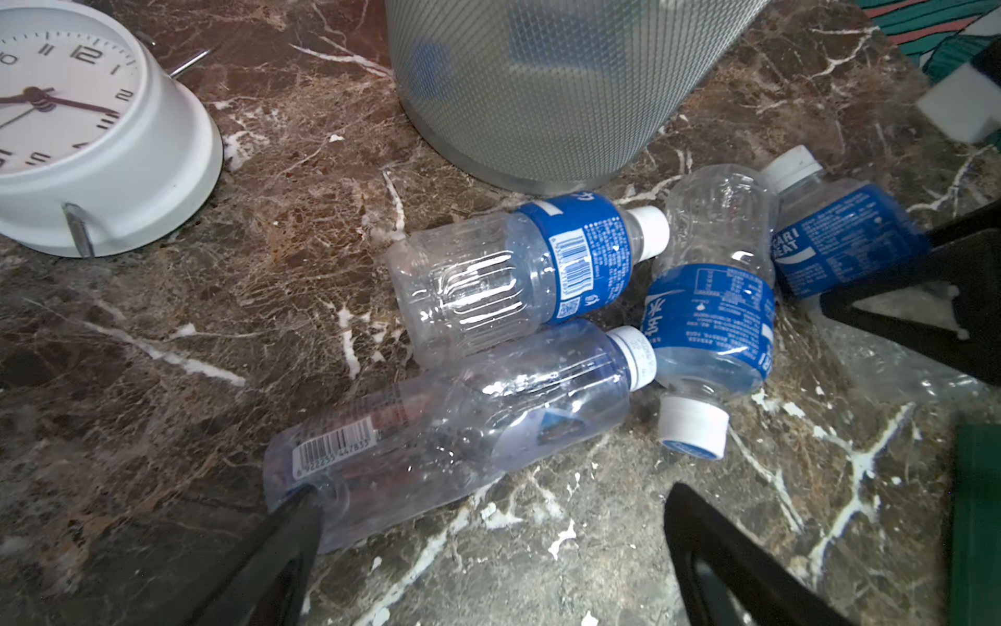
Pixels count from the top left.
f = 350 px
Query: which direction does the blue label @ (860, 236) need to be dragged to reach the white clock, right or left?
Result: left
Query: From the viewpoint of the camera, is the barcode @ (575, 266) to the right or left of the white clock?
Result: right
Query: Which direction, right or left, would a robot push the blue-labelled bottle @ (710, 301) to get it to the white clock?
Result: left
Query: Compared with the white clock, is the blue-labelled bottle down or up in the picture?
Result: down
Query: To land on the barcode, should the white clock move up or down on screen?
Result: down
Query: Relative to the photo, should the white clock be pushed down or up so it arrives at the blue label?
Result: down
